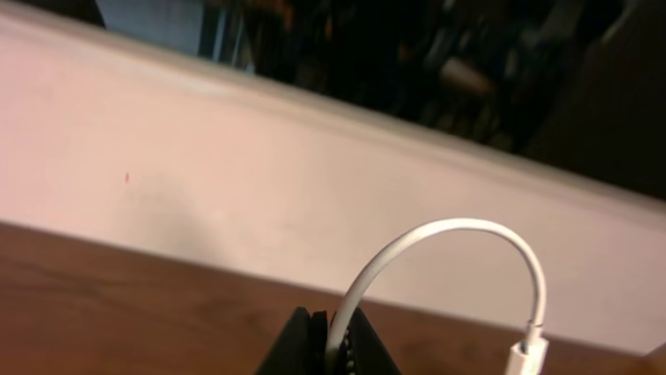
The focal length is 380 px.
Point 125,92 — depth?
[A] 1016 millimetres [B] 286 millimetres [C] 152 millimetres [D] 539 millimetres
[D] 539 millimetres
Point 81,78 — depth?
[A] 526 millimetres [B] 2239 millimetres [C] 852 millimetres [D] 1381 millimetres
[A] 526 millimetres
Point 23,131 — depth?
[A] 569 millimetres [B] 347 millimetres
[A] 569 millimetres
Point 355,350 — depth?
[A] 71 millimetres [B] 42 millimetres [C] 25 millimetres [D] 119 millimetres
[A] 71 millimetres
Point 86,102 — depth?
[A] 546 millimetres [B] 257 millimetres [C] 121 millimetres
[A] 546 millimetres
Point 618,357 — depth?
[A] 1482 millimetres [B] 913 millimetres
[B] 913 millimetres
